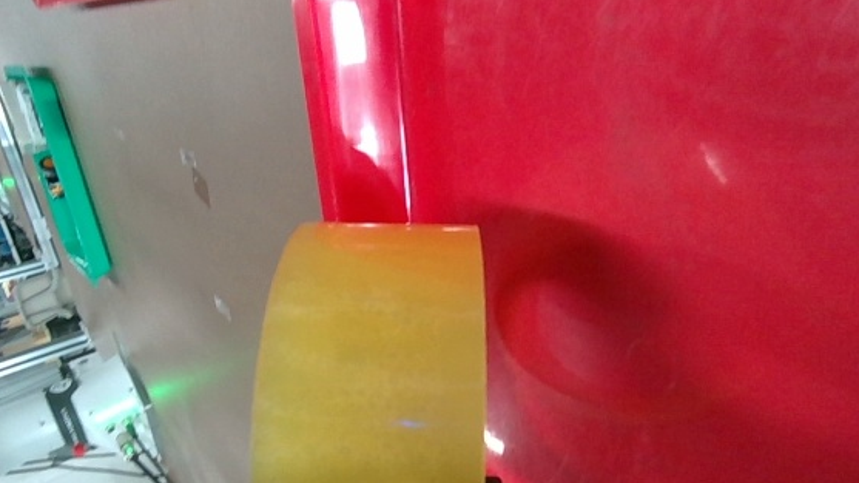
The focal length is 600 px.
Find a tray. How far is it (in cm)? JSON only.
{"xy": [663, 151], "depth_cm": 15.0}
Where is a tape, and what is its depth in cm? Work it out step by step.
Position in the image: (370, 412)
Opposite edges: (252, 425), (485, 425)
Apparent span = 485 - 252 = 233 px
True span ≈ 4.7 cm
Depth = focal length · true span / apparent span = 600 · 4.7 / 233 = 12.1 cm
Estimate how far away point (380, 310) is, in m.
0.13
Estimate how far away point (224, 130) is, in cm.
38.0
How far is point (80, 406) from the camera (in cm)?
108.5
